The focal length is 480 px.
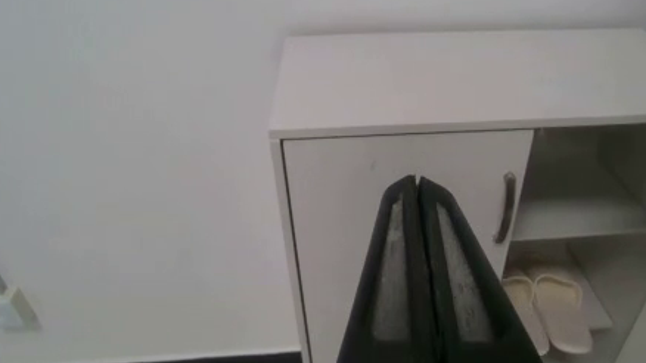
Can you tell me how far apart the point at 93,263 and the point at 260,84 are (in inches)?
17.86

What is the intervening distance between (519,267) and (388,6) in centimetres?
46.8

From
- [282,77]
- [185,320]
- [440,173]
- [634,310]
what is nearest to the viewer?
[440,173]

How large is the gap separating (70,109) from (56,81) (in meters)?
0.041

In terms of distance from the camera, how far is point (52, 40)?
677 millimetres

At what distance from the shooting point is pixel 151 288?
3.008 ft

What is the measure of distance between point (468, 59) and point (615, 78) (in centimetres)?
16.1

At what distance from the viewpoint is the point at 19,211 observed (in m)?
0.821

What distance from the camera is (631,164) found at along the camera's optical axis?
65.7 cm

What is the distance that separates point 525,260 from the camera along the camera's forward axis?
0.802 m

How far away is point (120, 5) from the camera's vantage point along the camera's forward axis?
65.3 centimetres

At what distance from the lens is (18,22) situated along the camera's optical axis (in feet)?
2.189

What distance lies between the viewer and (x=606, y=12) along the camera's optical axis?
2.138 ft

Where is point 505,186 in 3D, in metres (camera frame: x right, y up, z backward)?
(0.182, -0.005, -0.468)

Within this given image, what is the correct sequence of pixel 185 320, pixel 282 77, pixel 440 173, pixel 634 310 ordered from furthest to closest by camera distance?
pixel 185 320
pixel 634 310
pixel 282 77
pixel 440 173

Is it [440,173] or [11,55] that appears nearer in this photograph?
[440,173]

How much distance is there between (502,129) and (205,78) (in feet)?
1.407

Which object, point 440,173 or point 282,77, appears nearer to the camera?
point 440,173

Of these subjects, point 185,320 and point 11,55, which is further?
point 185,320

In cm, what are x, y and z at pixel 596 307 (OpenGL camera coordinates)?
(44.9, -20.6, -73.9)

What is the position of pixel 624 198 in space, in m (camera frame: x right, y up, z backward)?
(0.435, -0.023, -0.655)

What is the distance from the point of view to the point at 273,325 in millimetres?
982

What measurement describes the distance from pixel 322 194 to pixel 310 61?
0.184m
